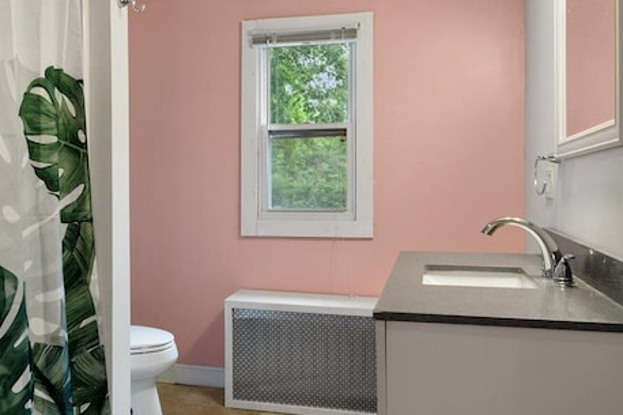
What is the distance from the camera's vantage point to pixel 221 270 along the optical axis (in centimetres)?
343

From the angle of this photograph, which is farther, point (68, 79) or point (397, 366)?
point (68, 79)

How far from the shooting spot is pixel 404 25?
322 centimetres

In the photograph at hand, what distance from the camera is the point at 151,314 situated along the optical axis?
351cm

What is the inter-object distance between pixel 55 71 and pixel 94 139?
268 millimetres

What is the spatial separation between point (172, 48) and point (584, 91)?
2.31 meters

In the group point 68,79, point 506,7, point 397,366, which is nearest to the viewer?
point 397,366

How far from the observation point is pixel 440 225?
10.6ft

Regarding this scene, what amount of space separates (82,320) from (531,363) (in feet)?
3.62

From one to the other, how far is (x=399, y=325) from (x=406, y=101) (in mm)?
2090

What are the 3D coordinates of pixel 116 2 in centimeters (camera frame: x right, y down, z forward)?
(-58, -61, 177)

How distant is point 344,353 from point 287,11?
71.8 inches

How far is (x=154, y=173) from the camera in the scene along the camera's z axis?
137 inches

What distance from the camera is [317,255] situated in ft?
11.0

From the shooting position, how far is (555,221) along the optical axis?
2.34 m

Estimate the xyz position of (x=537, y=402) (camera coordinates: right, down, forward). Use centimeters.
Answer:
(45, 39, 129)

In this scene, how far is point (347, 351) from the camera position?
3.06 metres

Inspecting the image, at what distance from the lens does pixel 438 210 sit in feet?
10.6

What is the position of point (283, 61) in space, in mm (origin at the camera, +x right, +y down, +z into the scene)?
(-156, -805, 3382)

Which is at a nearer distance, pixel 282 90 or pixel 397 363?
pixel 397 363

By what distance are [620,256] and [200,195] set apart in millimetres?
2340

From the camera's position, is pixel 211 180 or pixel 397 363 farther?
pixel 211 180

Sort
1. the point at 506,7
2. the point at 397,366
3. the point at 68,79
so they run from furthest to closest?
1. the point at 506,7
2. the point at 68,79
3. the point at 397,366
